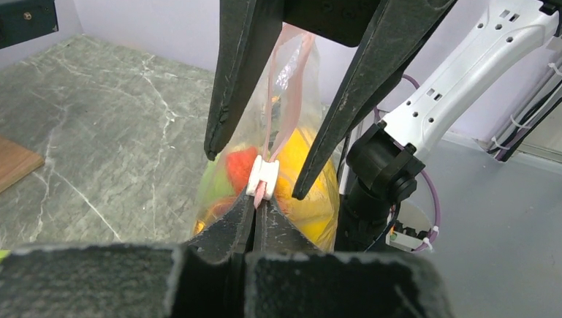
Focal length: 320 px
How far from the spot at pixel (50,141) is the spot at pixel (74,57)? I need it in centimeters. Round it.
28 centimeters
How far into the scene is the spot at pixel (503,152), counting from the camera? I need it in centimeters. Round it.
63 centimeters
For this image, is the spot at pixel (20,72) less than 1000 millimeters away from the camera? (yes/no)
yes
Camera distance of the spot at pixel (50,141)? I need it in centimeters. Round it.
51 centimeters
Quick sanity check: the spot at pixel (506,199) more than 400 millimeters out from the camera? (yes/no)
yes
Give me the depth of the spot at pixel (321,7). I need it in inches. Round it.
5 inches
